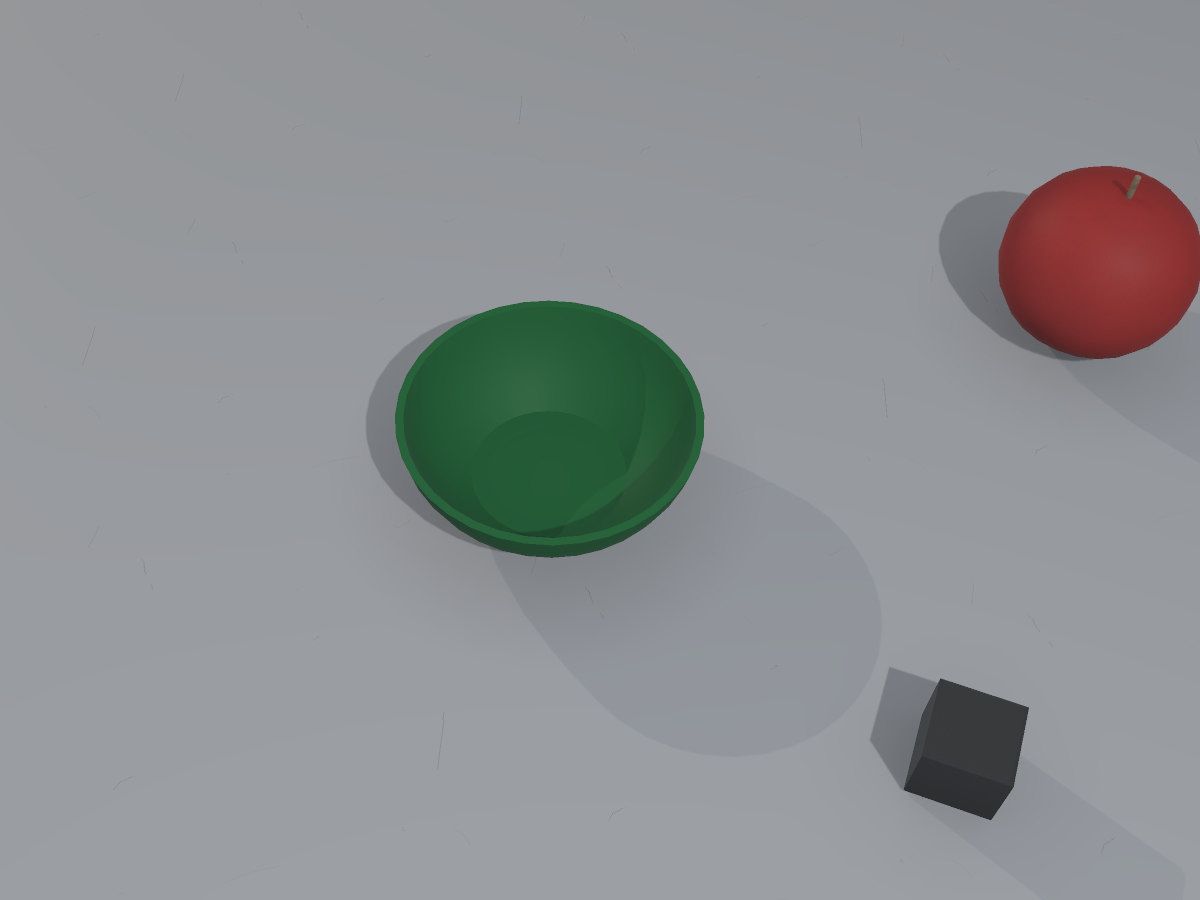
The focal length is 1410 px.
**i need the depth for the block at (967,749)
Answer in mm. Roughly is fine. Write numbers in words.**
Four hundred forty-eight millimetres.

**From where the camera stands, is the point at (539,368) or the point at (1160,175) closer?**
The point at (539,368).

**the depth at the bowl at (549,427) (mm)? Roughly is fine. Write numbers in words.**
Five hundred fifty millimetres.

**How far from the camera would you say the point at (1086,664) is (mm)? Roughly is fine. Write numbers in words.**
Five hundred two millimetres.

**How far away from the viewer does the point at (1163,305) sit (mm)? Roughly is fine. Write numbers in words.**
Five hundred forty-two millimetres.

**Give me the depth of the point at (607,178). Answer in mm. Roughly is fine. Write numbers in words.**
Six hundred forty-two millimetres.

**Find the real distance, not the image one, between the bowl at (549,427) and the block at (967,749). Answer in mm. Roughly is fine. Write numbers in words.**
Two hundred millimetres.

